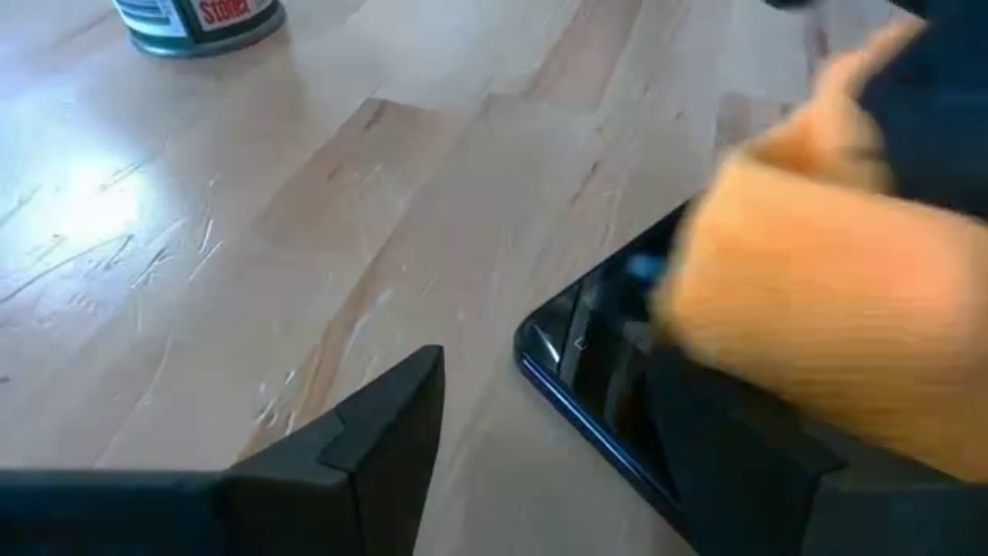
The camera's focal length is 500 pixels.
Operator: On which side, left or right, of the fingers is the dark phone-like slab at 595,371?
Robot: right
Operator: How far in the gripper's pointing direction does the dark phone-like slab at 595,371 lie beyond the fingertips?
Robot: 0.019 metres
